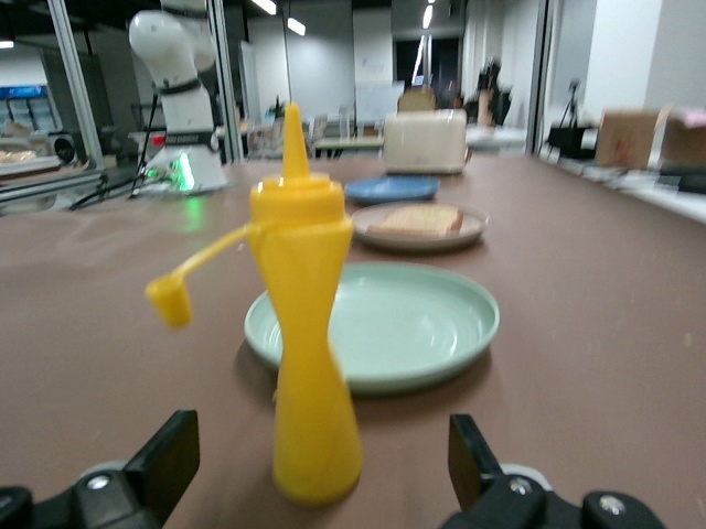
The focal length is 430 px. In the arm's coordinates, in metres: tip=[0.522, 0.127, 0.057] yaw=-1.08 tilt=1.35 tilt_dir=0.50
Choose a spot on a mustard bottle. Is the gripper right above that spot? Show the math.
Mustard bottle: at (298, 231)
Where the gripper would land: below the picture
Offset right in the picture ~ -0.006 m
Offset up in the picture ~ 0.012 m
Picture right, in the arm's axes = (cos(yaw), sin(yaw)) = (cos(-1.08), sin(-1.08)) = (0.471, -0.882)
Picture up, in the arm's axes = (-sin(yaw), cos(yaw)) = (0.882, 0.471)
Move = offset right * picture right + offset up * picture up = -0.006 * (0.471, -0.882) + 0.012 * (0.882, 0.471) = (0.008, 0.011) m
New position = tip + move = (0.522, 0.127) + (0.008, 0.011) = (0.530, 0.138) m
Length of the move = sqrt(0.008**2 + 0.011**2) = 0.014 m
Lined up (within 0.02 m)? 0.014 < 0.02, so yes
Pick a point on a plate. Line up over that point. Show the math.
Plate: at (410, 324)
Where the gripper would land: below the picture
Offset right in the picture ~ 0.056 m
Offset up in the picture ~ 0.179 m
Picture right, in the arm's axes = (cos(yaw), sin(yaw)) = (cos(-1.08), sin(-1.08)) = (0.471, -0.882)
Picture up, in the arm's axes = (-sin(yaw), cos(yaw)) = (0.882, 0.471)
Move = offset right * picture right + offset up * picture up = 0.056 * (0.471, -0.882) + 0.179 * (0.882, 0.471) = (0.184, 0.035) m
New position = tip + move = (0.522, 0.127) + (0.184, 0.035) = (0.706, 0.162) m
Length of the move = sqrt(0.184**2 + 0.035**2) = 0.187 m
Lined up before moving (within 0.02 m)? 0.187 >= 0.02, so no
